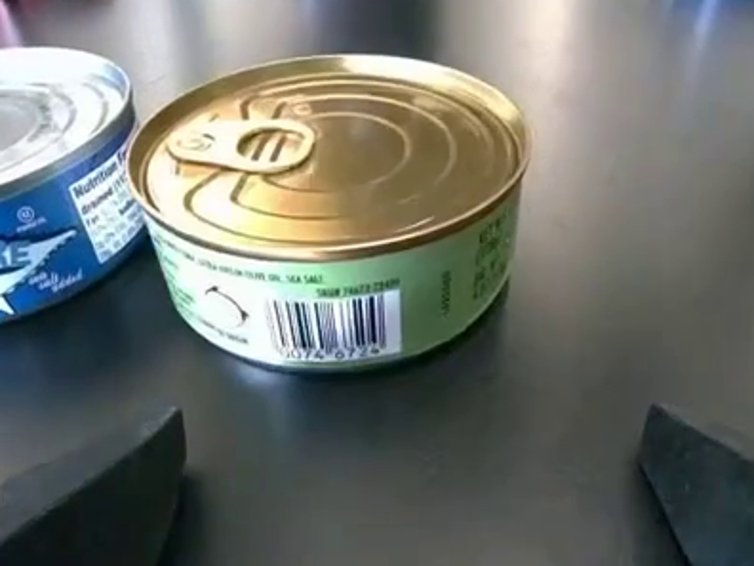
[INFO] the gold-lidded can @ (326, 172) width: 72 millimetres
